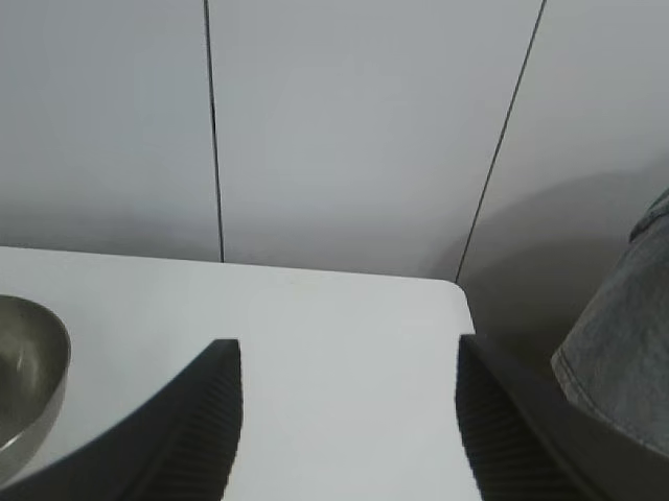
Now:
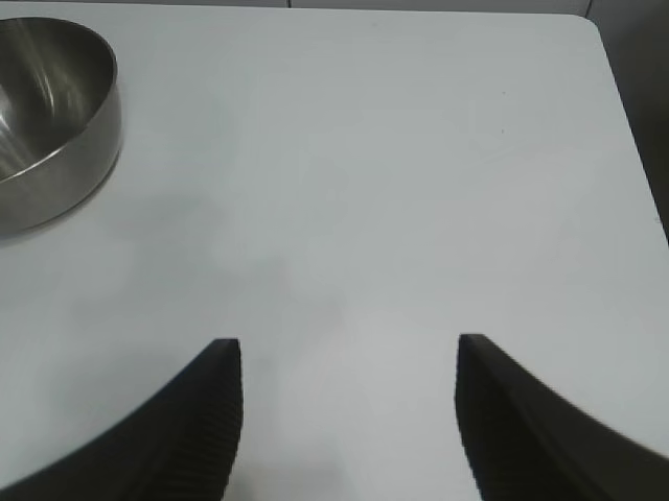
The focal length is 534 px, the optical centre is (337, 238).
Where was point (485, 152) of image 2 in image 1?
[378, 415]
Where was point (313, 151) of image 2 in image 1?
hidden
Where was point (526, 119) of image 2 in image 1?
[410, 381]
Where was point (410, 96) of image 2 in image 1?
[318, 356]
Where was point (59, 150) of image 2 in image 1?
out of view
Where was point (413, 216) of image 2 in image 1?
[318, 483]
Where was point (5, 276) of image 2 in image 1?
out of view
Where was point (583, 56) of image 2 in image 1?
[453, 320]
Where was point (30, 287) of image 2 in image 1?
out of view
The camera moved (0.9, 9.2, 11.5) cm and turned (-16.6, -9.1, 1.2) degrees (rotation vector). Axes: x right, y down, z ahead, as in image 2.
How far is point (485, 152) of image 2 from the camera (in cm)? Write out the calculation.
Match in image 1: (378, 415)
Lens distortion: small
With the camera's turn undone = (378, 415) rotated by (16.6, 9.1, -1.2) degrees = (463, 254)
Parallax in y = 254 − 152 = 102 px
Pixels from centre = 254 − 238 = 16 px
Depth = (focal length × move down − pixels from centre × move ahead) ÷ parallax = (534 × 9.2 − 16 × 11.5) ÷ 102 = (4912.8 − 184) ÷ 102 = 4728.8 ÷ 102 = 46.4 cm
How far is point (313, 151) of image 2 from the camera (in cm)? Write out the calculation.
Match in image 1: hidden, so can't triangulate
Estimated depth ≈ 47.3 cm
